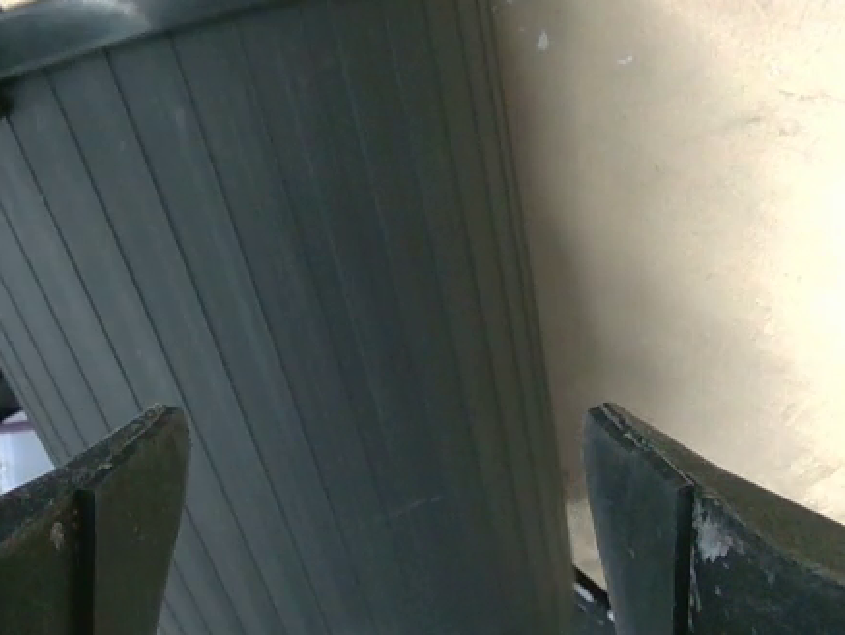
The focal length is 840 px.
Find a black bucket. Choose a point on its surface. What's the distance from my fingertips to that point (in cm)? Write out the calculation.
Where the fingertips would meet: pixel (384, 418), depth ≈ 15.0 cm
Black bucket: pixel (225, 229), depth ≈ 22.2 cm
Forward = object depth - fingertip depth = 22.2 - 15.0 = 7.2 cm
Right of the fingertips ≈ -4.3 cm
Down from the fingertips ≈ -4.2 cm
Distance = √(forward² + right² + down²) = √(7.2² + (-4.3)² + (-4.2)²) = 9.4 cm
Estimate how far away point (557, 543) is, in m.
0.324
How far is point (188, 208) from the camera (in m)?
0.219
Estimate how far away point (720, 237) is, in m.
0.317
